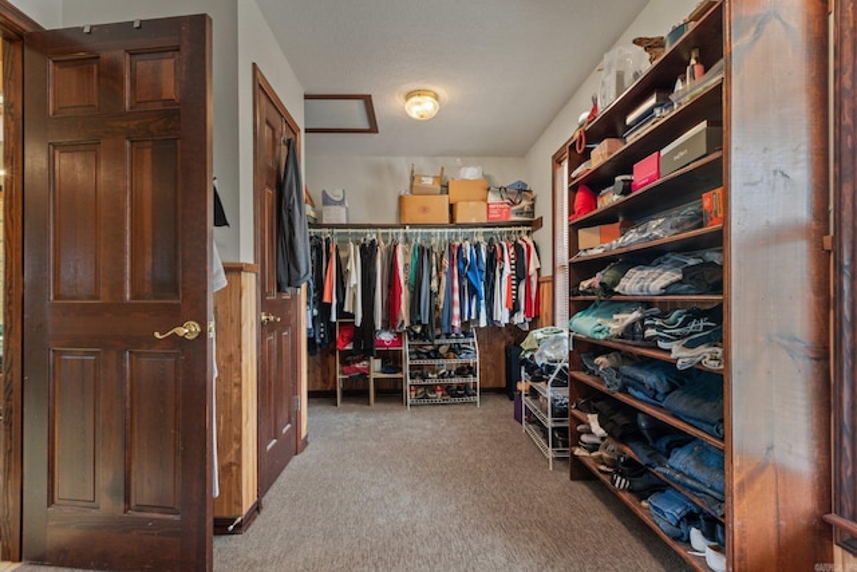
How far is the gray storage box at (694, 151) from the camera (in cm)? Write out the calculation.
Opposite edges: (659, 161), (722, 130)
Real size ~ 23.0 cm
Apparent size = sqrt((722 - 659)**2 + (161 - 130)**2) = 70 px
Focal length ~ 360 px
Distance = focal length * real size / apparent size = 360 * 23.0 / 70 = 118.3 cm
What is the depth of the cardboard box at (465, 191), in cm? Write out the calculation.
Opposite edges: (447, 191), (488, 188)
Real size ~ 41.7 cm
Apparent size = sqrt((488 - 447)**2 + (191 - 188)**2) = 41 px
Distance = focal length * real size / apparent size = 360 * 41.7 / 41 = 366.1 cm
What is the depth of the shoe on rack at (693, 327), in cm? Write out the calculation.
Opposite edges: (656, 337), (722, 308)
Real size ~ 25.2 cm
Apparent size = sqrt((722 - 656)**2 + (337 - 308)**2) = 72 px
Distance = focal length * real size / apparent size = 360 * 25.2 / 72 = 126.0 cm
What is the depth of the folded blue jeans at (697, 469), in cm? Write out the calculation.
Opposite edges: (670, 452), (724, 488)
Real size ~ 21.8 cm
Apparent size = sqrt((724 - 670)**2 + (488 - 452)**2) = 65 px
Distance = focal length * real size / apparent size = 360 * 21.8 / 65 = 120.7 cm
